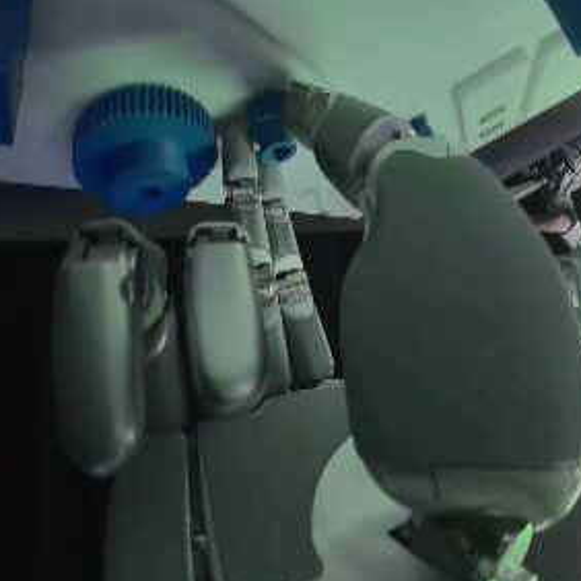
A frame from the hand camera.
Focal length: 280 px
What is the depth value of the surface at column 256, row 106? Answer: approx. 103 millimetres
between the surface at column 202, row 87 and the surface at column 202, row 36 which is further from camera Answer: the surface at column 202, row 87
The blue toothed gear near column 143, row 143 — depth? Answer: approx. 89 millimetres
I need to know which of the surface at column 219, row 130 and the surface at column 116, row 97 is farther from the camera. Answer: the surface at column 219, row 130
